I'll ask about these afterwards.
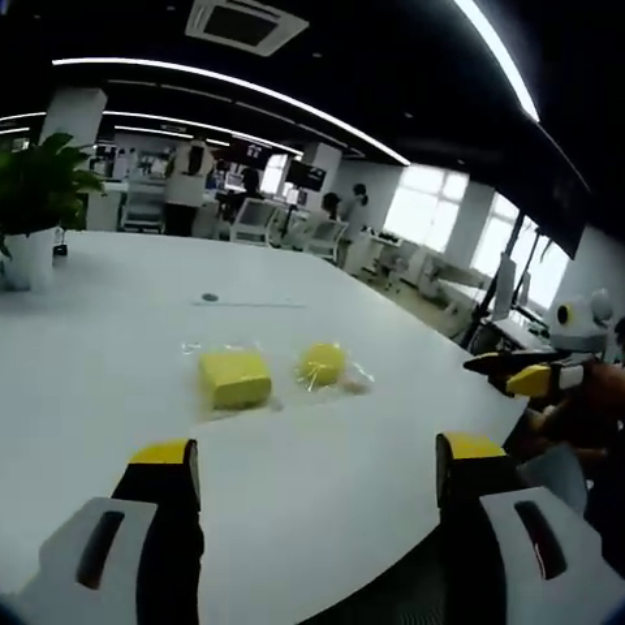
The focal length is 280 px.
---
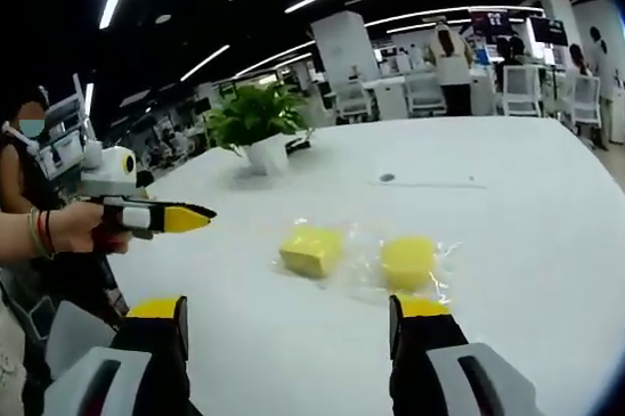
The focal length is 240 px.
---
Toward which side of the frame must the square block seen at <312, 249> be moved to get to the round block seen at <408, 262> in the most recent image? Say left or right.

Right

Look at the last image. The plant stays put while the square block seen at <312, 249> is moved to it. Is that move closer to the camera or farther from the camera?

Farther

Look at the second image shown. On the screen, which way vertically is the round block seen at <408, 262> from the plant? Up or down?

Down

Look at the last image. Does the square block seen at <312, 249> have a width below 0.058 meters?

No

